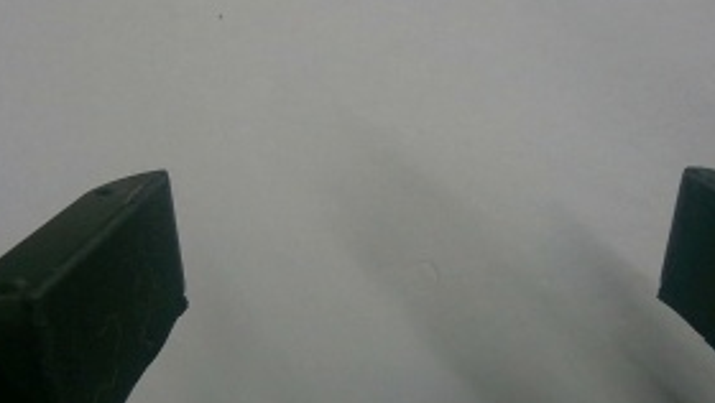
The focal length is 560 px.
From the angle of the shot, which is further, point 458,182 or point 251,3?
point 251,3

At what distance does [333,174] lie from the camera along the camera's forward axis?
0.15 m

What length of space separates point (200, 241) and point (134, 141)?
0.143ft

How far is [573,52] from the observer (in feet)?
0.46

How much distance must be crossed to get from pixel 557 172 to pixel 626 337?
4.1 centimetres

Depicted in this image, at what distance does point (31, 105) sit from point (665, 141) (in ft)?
0.64

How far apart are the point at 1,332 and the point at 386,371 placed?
0.272 feet

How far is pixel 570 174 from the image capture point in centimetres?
13.0

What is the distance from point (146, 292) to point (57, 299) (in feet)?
0.07

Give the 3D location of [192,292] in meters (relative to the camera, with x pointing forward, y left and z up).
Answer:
(0.150, 0.044, -0.024)

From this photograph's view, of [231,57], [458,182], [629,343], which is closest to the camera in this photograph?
[629,343]

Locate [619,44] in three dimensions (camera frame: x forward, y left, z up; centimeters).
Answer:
(13.7, -6.6, 4.0)

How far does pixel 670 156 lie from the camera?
0.406 feet

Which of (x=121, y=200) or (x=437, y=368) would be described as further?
(x=437, y=368)

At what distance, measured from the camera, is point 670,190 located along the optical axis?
12.1 cm

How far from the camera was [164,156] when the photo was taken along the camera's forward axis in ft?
0.55

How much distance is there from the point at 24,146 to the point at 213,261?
3.43 inches

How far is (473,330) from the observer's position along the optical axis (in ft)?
0.41

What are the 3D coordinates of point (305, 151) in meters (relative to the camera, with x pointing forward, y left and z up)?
(0.154, 0.014, 0.014)

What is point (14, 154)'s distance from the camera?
188 millimetres

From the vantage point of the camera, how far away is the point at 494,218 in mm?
132

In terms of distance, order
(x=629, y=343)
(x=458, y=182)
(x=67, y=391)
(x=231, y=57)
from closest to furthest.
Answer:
(x=67, y=391) → (x=629, y=343) → (x=458, y=182) → (x=231, y=57)

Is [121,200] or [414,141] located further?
[414,141]
